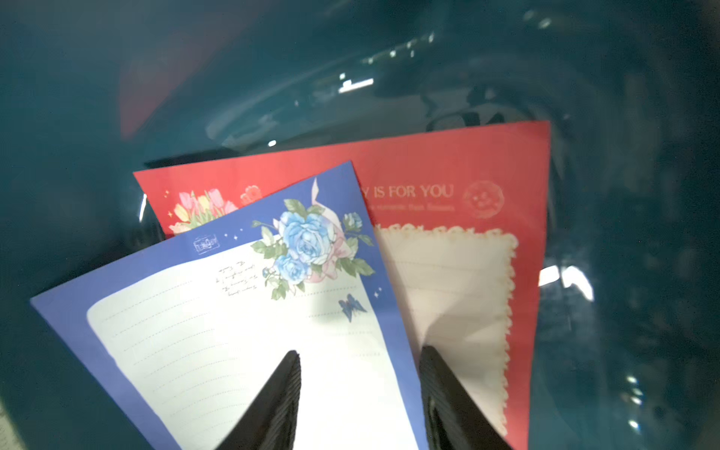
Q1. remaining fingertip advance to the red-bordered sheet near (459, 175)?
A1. 10 mm

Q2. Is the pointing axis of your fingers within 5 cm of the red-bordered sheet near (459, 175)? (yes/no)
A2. no

